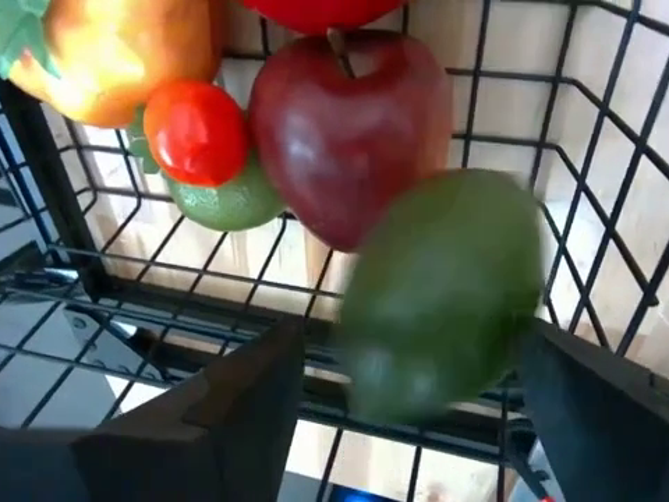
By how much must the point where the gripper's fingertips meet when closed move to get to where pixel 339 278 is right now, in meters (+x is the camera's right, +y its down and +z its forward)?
(-0.016, -0.005, 0.137)

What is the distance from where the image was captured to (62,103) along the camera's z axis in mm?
151

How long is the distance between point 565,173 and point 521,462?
6.57 inches

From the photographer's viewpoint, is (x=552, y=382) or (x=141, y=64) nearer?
(x=552, y=382)

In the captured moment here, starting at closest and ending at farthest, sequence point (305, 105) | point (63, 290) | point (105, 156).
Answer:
point (305, 105)
point (105, 156)
point (63, 290)

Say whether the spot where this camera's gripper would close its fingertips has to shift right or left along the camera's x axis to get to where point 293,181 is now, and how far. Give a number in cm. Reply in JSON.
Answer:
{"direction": "left", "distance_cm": 3.2}

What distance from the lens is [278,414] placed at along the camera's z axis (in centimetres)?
8.3

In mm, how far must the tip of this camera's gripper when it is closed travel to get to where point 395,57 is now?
83

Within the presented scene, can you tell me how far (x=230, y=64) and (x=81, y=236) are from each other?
15.1 centimetres

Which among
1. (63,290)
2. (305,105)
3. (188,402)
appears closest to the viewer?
(188,402)

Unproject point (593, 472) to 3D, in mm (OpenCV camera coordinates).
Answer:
(43, 36, 70)

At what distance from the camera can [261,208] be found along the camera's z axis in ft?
0.59

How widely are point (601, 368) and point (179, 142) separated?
0.13 m

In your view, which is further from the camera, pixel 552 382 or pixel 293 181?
pixel 293 181

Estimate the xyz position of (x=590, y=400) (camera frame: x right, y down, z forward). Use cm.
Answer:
(4.2, 2.5, 7.0)

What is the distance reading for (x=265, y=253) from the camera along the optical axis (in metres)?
0.25

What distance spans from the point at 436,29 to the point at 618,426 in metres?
0.14

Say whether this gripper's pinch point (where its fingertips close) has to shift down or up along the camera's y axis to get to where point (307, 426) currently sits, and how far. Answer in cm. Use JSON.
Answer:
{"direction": "down", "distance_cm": 10.4}

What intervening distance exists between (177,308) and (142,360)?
0.186 feet

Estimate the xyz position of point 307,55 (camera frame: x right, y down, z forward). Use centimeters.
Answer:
(-0.8, -5.8, 13.6)

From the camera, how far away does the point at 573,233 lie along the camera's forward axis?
7.43 inches

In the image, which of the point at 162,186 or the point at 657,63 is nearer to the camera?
the point at 657,63

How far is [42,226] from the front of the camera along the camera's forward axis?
264 millimetres

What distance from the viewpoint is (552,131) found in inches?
6.64

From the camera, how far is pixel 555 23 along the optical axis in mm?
149

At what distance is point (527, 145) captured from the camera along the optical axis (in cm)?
17.4
